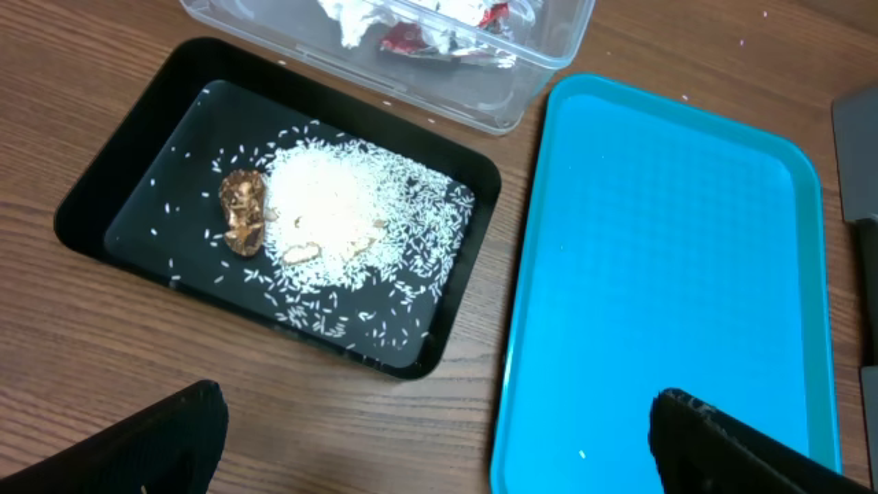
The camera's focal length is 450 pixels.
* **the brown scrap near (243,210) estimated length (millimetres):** 64
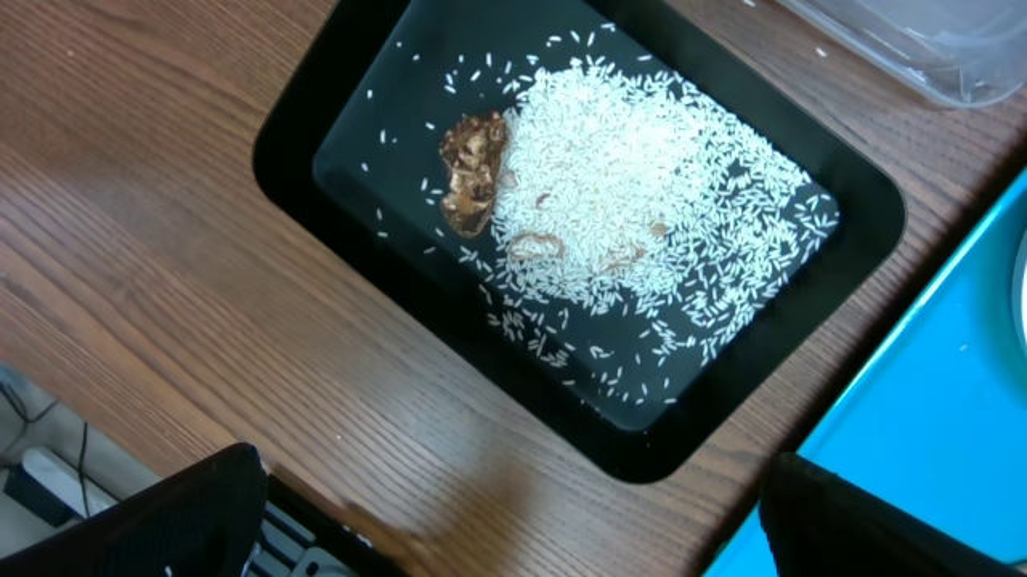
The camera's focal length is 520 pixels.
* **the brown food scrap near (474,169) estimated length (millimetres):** 59
